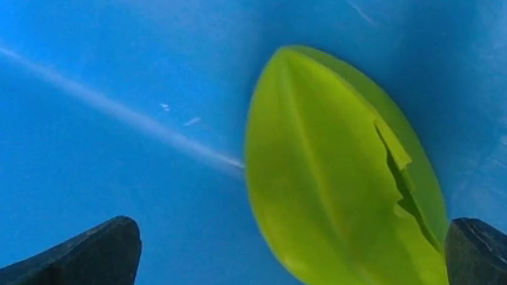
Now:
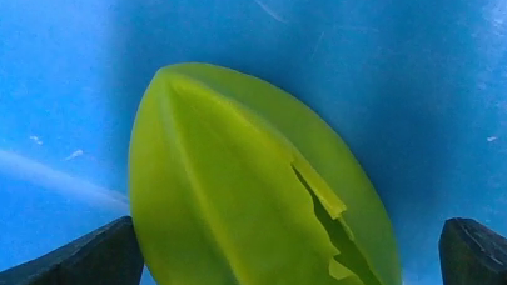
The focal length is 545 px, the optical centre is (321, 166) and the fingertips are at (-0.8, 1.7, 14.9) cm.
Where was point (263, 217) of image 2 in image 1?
[347, 163]
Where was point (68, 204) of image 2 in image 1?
[188, 162]
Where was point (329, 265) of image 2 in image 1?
[394, 206]
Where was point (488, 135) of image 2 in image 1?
out of view
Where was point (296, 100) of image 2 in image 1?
[376, 85]
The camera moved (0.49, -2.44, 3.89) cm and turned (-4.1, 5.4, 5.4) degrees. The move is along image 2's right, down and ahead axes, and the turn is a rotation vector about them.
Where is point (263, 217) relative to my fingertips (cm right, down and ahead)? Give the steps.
In image 1: (347, 163)
Lens distortion: small
Corrected for the turn = (347, 163) rotated by (4.1, -5.4, -5.4) degrees = (293, 124)
Shift in y = 124 - 217 = -93 px
Pixels from centre = 124 - 166 = -42 px
Depth = (focal length · move down - pixels from centre · move ahead) / shift = (545 · (-2.44) - (-42) · 3.89) / (-93) = (-1329.8 - (-163.38)) / (-93) = -1166.42 / (-93) = 12.5 cm
Right of the camera = (x - centre x) · depth / focal length = (263 - 321) · 12.5 / 545 = -1.3 cm
Down from the camera = (y - centre y) · depth / focal length = (217 - 166) · 12.5 / 545 = 1.2 cm
Offset = (right, down, depth) - fingertips = (-1.3, 1.2, 12.5) - (-0.8, 1.7, 14.9) = (-0.5, -0.5, -2.4) cm
If I closed now, would that point be between the fingertips? no
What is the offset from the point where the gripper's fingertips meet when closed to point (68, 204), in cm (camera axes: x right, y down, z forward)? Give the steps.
In image 1: (188, 162)
Lens distortion: small
Corrected for the turn = (188, 162) rotated by (4.1, -5.4, -5.4) degrees = (130, 138)
Shift in y = 138 - 204 = -66 px
Pixels from centre = 138 - 166 = -28 px
Depth = (focal length · move down - pixels from centre · move ahead) / shift = (545 · (-2.44) - (-28) · 3.89) / (-66) = (-1329.8 - (-108.92)) / (-66) = -1220.88 / (-66) = 18.5 cm
Right of the camera = (x - centre x) · depth / focal length = (68 - 321) · 18.5 / 545 = -8.6 cm
Down from the camera = (y - centre y) · depth / focal length = (204 - 166) · 18.5 / 545 = 1.3 cm
Offset = (right, down, depth) - fingertips = (-8.6, 1.3, 18.5) - (-0.8, 1.7, 14.9) = (-7.8, -0.4, 3.6) cm
If I closed now, would that point be between the fingertips? no
